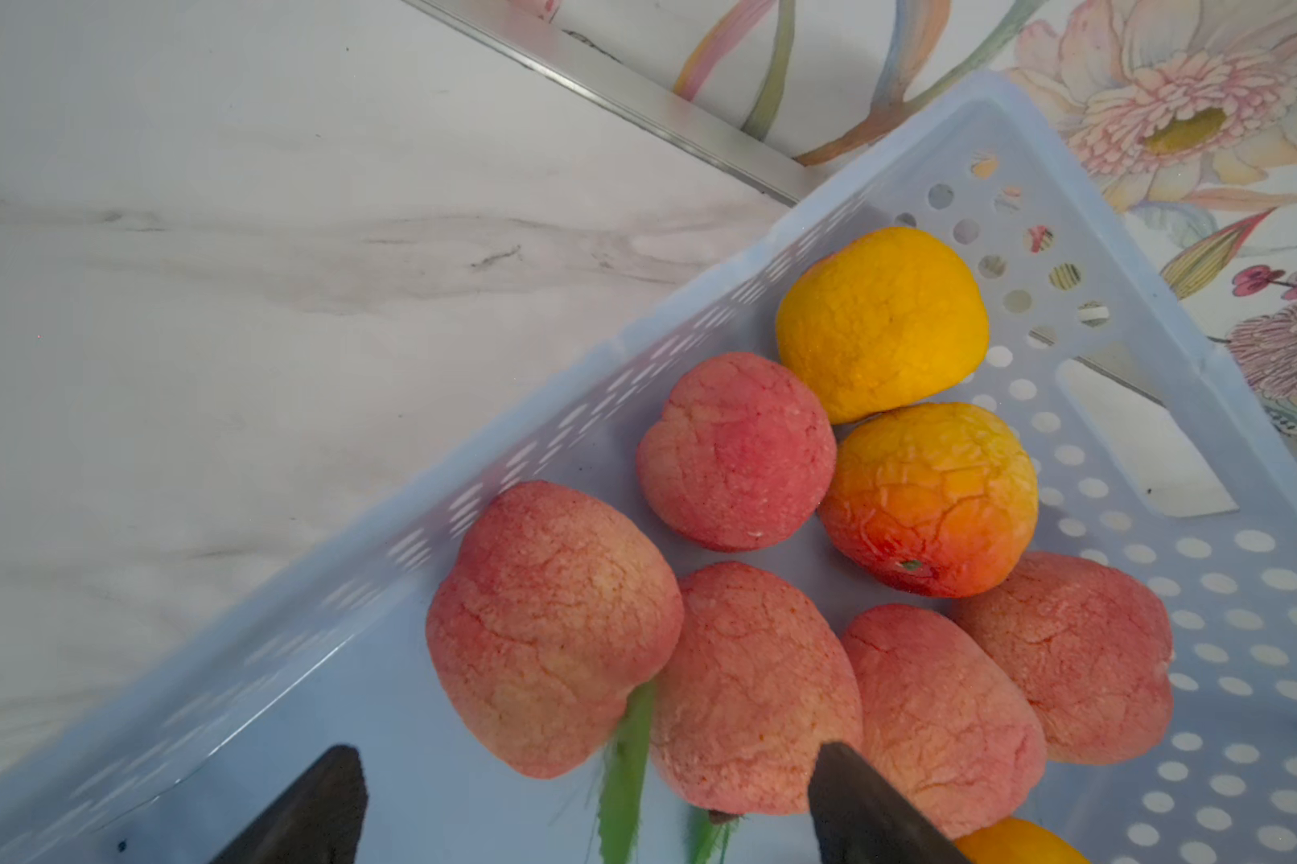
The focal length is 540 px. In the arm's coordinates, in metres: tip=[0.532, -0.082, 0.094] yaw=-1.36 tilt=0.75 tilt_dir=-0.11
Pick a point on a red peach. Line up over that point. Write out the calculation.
Red peach: pixel (557, 605)
Going straight down, the gripper lands at: (559, 744)
Error right in the image ≈ -0.002 m
Error up in the image ≈ 0.028 m
Image right, in the arm's axes = (cos(yaw), sin(yaw)) = (cos(-1.36), sin(-1.36)) = (0.209, -0.978)
Image up, in the arm's axes = (-sin(yaw), cos(yaw)) = (0.978, 0.209)
Move = error right · image right + error up · image up = -0.002 · (0.209, -0.978) + 0.028 · (0.978, 0.209) = (0.027, 0.008) m
Target = tip + move = (0.532, -0.082) + (0.027, 0.008) = (0.559, -0.074) m
Length of the move = √(0.027² + 0.008²) = 0.028 m
Lined up before the move (within 0.02 m)? 0.028 ≥ 0.02, so no
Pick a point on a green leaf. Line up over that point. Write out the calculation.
Green leaf: pixel (632, 735)
Going straight down, the gripper lands at: (559, 744)
Error right in the image ≈ 0.019 m
Error up in the image ≈ 0.000 m
Image right, in the arm's axes = (cos(yaw), sin(yaw)) = (cos(-1.36), sin(-1.36)) = (0.209, -0.978)
Image up, in the arm's axes = (-sin(yaw), cos(yaw)) = (0.978, 0.209)
Move = error right · image right + error up · image up = 0.019 · (0.209, -0.978) + 0.000 · (0.978, 0.209) = (0.004, -0.019) m
Target = tip + move = (0.532, -0.082) + (0.004, -0.019) = (0.536, -0.101) m
Length of the move = √(0.004² + (-0.019)²) = 0.019 m
Lined up before the move (within 0.02 m)? 0.019 < 0.02, so yes
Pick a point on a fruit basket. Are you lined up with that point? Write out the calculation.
Fruit basket: pixel (1222, 829)
Going straight down, the gripper lands at: (559, 744)
Error right in the image ≈ 0.237 m
Error up in the image ≈ -0.044 m
Image right, in the arm's axes = (cos(yaw), sin(yaw)) = (cos(-1.36), sin(-1.36)) = (0.209, -0.978)
Image up, in the arm's axes = (-sin(yaw), cos(yaw)) = (0.978, 0.209)
Move = error right · image right + error up · image up = 0.237 · (0.209, -0.978) + (-0.044) · (0.978, 0.209) = (0.007, -0.241) m
Target = tip + move = (0.532, -0.082) + (0.007, -0.241) = (0.539, -0.323) m
Length of the move = √(0.007² + (-0.241)²) = 0.241 m
Lined up (within 0.02 m)? 0.241 ≥ 0.02, so no
